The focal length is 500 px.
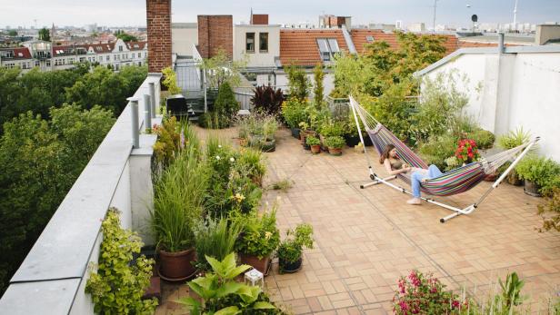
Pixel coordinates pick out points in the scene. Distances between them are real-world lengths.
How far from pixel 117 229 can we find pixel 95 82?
42.8 meters

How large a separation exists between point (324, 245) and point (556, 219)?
2.57 m

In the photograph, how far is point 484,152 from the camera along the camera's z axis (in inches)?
345

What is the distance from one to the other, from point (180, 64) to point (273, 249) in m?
14.0

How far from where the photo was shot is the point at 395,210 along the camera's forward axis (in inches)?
275

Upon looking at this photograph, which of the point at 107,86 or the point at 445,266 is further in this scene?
the point at 107,86

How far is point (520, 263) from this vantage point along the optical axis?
536cm

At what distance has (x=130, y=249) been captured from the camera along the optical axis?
3461 millimetres

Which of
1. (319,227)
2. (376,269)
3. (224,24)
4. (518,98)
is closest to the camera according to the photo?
(376,269)

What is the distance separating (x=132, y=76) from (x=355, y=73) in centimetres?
3797

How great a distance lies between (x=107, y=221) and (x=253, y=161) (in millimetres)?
4276

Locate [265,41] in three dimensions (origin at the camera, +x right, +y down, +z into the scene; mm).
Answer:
(-864, -6704, 28953)

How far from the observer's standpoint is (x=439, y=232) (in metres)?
6.21

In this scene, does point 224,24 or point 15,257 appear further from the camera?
point 224,24

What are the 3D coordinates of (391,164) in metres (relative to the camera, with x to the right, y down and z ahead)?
(1.67, 0.11, 7.55)

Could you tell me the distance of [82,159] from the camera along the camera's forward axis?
2591cm

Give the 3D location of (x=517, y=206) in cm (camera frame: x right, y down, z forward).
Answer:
(338, 70, 714)

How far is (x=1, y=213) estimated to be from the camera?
18.3 m

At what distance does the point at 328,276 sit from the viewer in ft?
16.7

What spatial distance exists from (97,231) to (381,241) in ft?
12.2

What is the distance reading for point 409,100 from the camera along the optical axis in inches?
445

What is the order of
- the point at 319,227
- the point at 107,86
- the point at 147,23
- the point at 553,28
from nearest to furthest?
the point at 319,227
the point at 147,23
the point at 553,28
the point at 107,86
